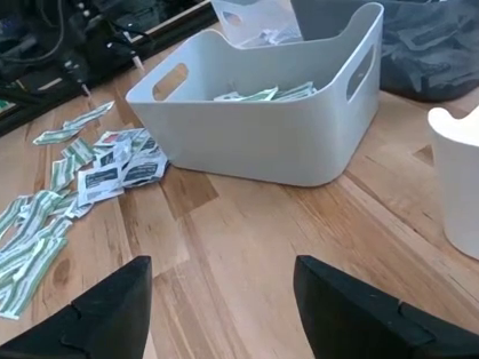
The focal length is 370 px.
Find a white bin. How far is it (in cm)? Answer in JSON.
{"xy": [281, 142], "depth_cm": 25.8}
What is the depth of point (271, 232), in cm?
26.8
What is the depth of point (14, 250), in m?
0.37
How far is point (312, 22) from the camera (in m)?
0.38
